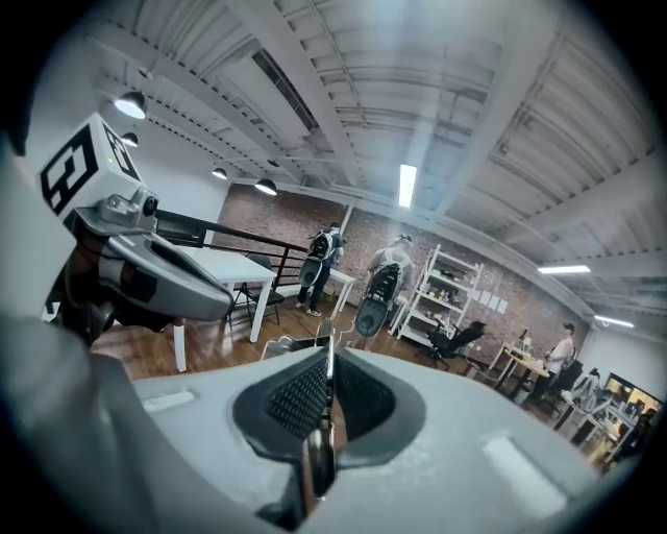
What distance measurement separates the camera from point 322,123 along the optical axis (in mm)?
1655

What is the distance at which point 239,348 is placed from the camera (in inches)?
48.92

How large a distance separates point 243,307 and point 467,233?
4.406 metres

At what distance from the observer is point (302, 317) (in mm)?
2357

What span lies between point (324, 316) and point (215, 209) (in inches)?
251.72

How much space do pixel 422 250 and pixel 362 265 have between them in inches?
56.96

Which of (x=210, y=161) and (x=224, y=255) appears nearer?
(x=224, y=255)

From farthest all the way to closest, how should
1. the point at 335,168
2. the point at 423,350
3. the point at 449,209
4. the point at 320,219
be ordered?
the point at 320,219 > the point at 335,168 > the point at 449,209 > the point at 423,350

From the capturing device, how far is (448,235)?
3.043 m

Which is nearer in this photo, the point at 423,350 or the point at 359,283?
the point at 423,350

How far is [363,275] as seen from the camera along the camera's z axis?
147.25 inches

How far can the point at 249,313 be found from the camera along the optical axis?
159.2 cm

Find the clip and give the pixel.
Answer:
(329, 350)

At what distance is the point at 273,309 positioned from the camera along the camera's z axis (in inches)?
88.43

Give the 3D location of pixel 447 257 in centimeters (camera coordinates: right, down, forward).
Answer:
(208.4, -24.4, 254.3)

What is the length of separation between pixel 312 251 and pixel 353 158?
2043 mm

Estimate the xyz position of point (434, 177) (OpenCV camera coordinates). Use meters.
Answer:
(1.707, -1.590, 2.217)

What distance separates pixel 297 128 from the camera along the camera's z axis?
186.3cm
